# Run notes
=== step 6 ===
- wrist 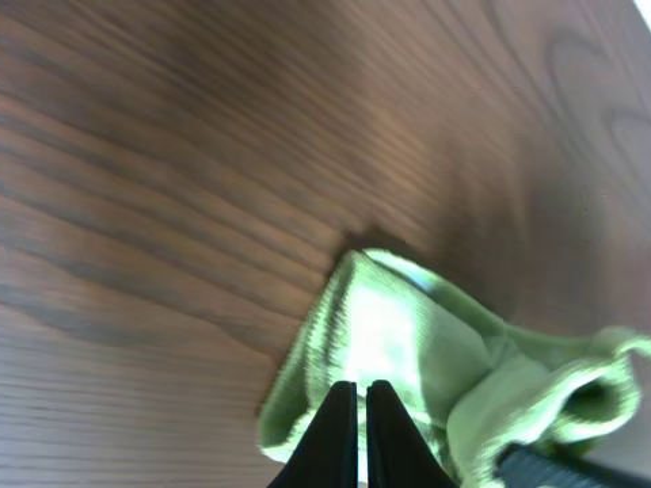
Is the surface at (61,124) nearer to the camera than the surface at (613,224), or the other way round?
The closer one is the surface at (61,124).

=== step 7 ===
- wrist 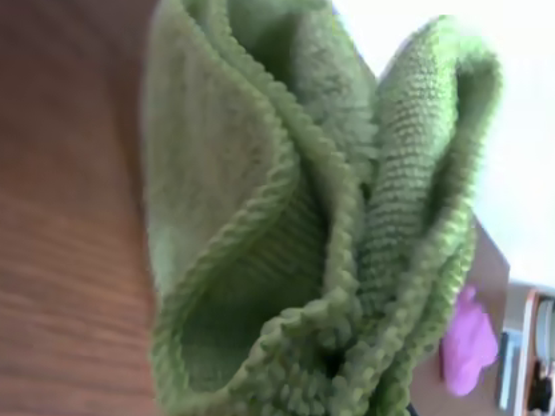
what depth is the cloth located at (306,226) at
The camera is 8.2 cm from the cloth located at (306,226).

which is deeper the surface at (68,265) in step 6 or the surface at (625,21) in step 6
The surface at (625,21) in step 6 is deeper.

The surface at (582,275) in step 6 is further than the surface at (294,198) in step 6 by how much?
My estimate is 16.1 cm.

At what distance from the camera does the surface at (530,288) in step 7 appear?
111.5 cm or so.

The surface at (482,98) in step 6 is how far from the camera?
Roughly 26.5 cm.

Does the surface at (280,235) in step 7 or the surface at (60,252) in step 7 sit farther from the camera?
I'd go with the surface at (60,252) in step 7.

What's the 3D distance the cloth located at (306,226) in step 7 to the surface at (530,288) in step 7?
It's about 126.5 cm.

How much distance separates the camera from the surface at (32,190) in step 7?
19.2 cm from the camera.

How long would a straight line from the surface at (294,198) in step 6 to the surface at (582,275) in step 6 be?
Somewhere around 28.9 cm.

